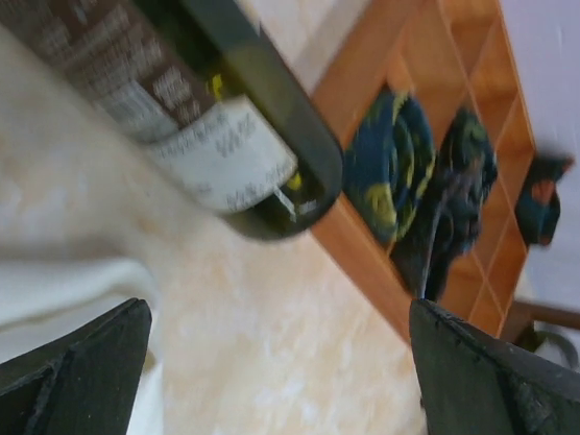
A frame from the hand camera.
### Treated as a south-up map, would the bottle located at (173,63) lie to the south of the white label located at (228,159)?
yes

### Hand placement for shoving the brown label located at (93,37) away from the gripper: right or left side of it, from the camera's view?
right

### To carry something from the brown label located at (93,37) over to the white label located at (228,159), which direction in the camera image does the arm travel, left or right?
right

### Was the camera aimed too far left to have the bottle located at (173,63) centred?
no

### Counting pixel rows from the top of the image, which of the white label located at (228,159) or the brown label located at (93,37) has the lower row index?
the brown label

